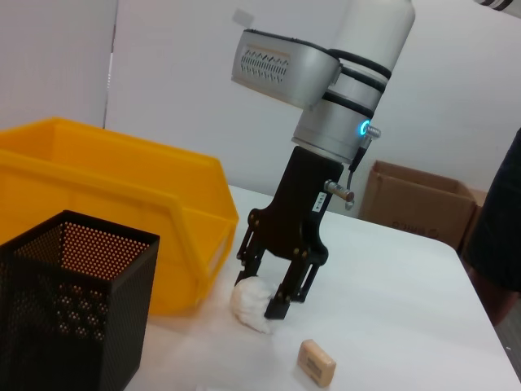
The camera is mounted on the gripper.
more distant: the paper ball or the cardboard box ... the cardboard box
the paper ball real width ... 0.04 m
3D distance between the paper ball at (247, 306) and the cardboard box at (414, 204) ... 2.26 m
